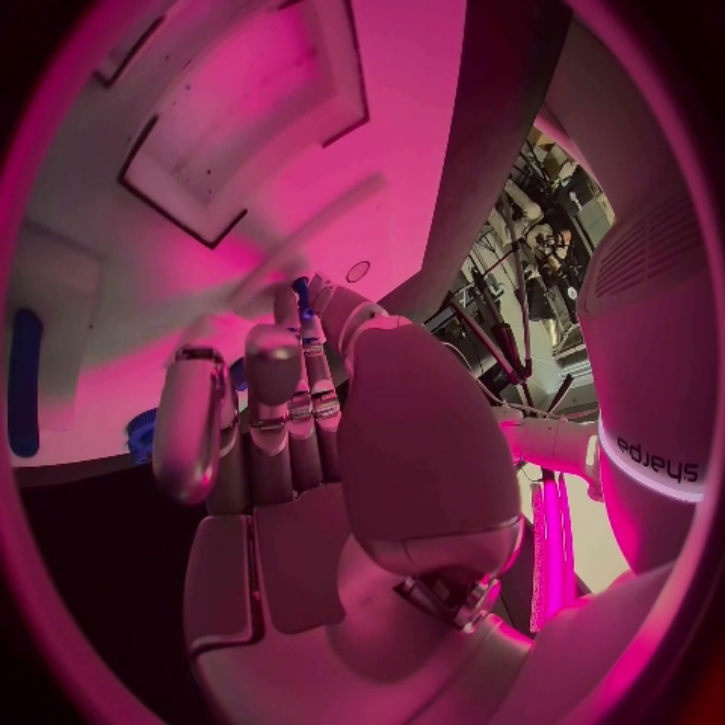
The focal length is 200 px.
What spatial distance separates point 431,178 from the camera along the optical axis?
11.7 centimetres

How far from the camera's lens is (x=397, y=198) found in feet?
0.388

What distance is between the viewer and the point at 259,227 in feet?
0.273

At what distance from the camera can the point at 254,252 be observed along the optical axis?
9.3 centimetres

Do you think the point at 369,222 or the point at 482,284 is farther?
the point at 482,284

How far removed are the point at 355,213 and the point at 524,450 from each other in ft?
1.765

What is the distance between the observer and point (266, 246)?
0.312 feet

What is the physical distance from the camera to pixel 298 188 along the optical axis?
78 millimetres

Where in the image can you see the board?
(227,138)

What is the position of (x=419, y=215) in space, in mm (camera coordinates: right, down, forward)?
(52, -98, 148)

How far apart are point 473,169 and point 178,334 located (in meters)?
0.245

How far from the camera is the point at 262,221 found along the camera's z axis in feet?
0.266

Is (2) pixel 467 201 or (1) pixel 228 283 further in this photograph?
(2) pixel 467 201

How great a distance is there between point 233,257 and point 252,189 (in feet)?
0.147

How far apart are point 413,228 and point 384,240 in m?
0.035

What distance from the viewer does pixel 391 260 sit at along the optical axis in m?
0.183

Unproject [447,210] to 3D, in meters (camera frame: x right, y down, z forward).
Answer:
(0.089, -0.119, 0.166)

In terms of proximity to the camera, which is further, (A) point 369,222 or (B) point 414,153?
(A) point 369,222
